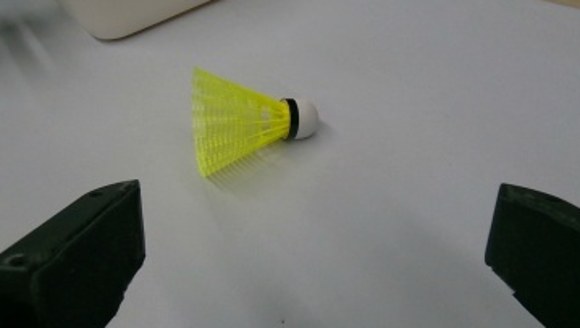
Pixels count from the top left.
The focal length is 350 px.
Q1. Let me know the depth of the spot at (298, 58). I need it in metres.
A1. 0.297 m

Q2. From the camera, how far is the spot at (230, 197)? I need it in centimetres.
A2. 20.6 cm

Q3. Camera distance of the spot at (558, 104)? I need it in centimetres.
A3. 23.4 cm

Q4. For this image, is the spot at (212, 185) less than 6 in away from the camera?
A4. no

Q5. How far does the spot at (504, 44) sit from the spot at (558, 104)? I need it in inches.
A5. 3.1 in

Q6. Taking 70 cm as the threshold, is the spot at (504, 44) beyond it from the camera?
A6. no

